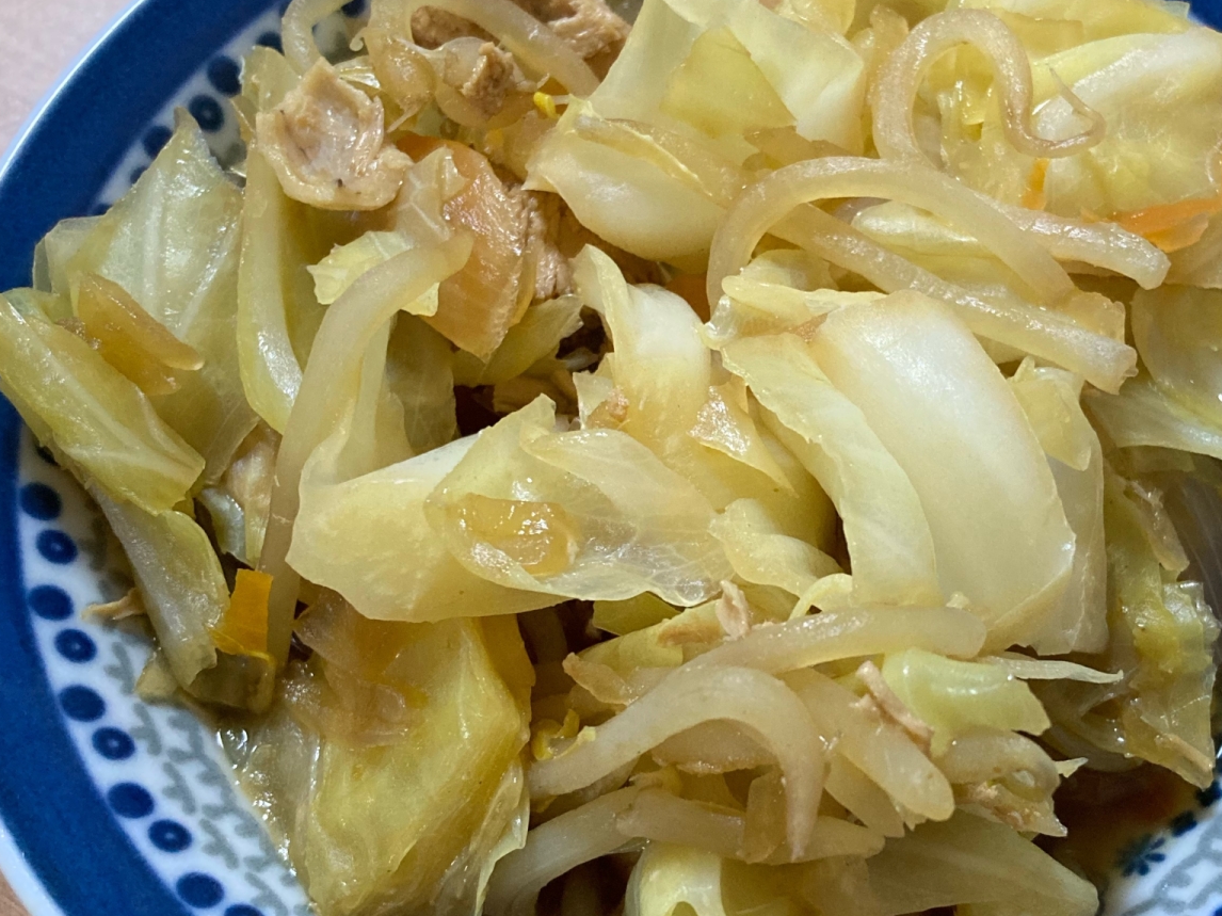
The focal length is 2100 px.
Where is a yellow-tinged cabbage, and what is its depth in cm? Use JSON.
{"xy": [176, 283], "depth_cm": 25.0}
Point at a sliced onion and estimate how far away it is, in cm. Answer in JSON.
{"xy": [340, 396], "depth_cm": 23.4}
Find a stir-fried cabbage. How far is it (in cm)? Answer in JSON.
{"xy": [707, 466], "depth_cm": 23.3}
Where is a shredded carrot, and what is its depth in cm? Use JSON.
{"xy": [1198, 208], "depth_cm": 24.7}
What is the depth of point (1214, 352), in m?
0.250
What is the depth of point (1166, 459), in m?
0.249
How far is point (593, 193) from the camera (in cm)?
24.9
